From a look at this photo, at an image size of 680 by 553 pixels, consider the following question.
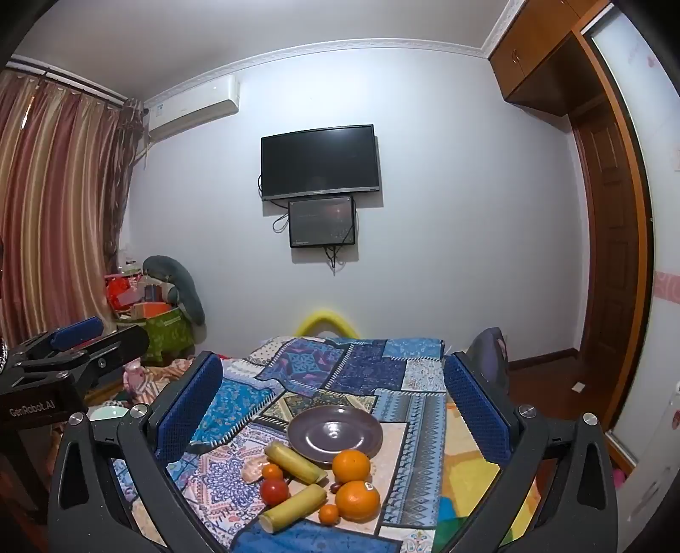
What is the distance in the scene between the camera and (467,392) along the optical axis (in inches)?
3.56

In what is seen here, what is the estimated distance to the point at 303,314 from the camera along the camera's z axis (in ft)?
5.543

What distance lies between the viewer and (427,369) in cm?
71.5

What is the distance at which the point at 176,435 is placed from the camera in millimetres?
69

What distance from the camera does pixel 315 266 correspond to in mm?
1642

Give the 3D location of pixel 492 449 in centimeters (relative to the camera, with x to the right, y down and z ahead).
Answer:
(5.5, 5.8, 6.4)

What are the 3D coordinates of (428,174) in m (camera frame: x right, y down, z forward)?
(0.603, -0.675, 1.479)

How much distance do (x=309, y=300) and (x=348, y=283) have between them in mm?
269

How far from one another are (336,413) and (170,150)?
220.8cm

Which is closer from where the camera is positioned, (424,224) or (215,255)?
(424,224)

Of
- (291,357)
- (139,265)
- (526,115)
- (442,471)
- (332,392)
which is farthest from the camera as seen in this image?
(139,265)

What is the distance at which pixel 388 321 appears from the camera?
1632 mm

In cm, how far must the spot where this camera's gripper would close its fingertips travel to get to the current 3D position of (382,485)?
38.2

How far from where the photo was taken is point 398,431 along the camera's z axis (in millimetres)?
483

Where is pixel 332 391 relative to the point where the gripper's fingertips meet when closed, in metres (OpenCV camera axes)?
(-0.001, 0.267, 0.557)

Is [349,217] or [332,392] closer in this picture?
[332,392]

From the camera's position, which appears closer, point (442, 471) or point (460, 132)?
point (442, 471)

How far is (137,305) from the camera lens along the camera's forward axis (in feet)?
4.395

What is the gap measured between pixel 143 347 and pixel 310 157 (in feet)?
4.942

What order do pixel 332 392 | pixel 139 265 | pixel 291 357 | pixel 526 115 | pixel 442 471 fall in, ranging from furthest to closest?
pixel 139 265
pixel 526 115
pixel 291 357
pixel 332 392
pixel 442 471

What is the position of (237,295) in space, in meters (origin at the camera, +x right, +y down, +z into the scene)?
(-0.649, 0.093, 1.726)

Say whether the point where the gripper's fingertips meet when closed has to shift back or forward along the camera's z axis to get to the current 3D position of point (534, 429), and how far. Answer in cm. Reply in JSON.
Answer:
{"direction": "back", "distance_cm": 7.6}

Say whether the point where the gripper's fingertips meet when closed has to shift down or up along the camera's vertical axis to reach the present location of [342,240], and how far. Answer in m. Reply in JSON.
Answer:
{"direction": "up", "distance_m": 0.274}

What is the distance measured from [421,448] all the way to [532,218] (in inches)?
69.53

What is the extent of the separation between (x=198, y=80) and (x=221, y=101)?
1.767 ft

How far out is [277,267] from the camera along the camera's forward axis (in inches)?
65.77

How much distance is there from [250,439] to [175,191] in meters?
1.903
